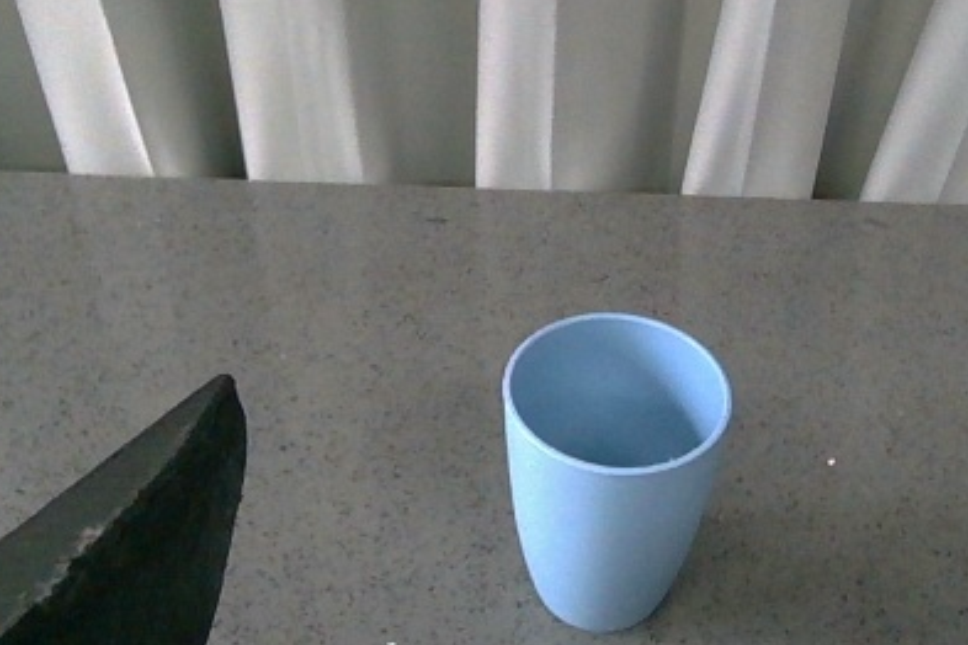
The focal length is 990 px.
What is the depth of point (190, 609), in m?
0.088
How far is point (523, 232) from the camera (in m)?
0.620
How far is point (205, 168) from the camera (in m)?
0.685
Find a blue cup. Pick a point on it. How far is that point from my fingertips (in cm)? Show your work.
Where the fingertips would meet: at (640, 413), depth ≈ 10.2 cm
Blue cup: at (617, 400), depth ≈ 39.1 cm
Forward = object depth - fingertip depth = 39.1 - 10.2 = 28.9 cm
Right of the fingertips ≈ 1.6 cm
Down from the fingertips ≈ 5.6 cm
Total distance = √(forward² + right² + down²) = √(28.9² + 1.6² + 5.6²) = 29.5 cm
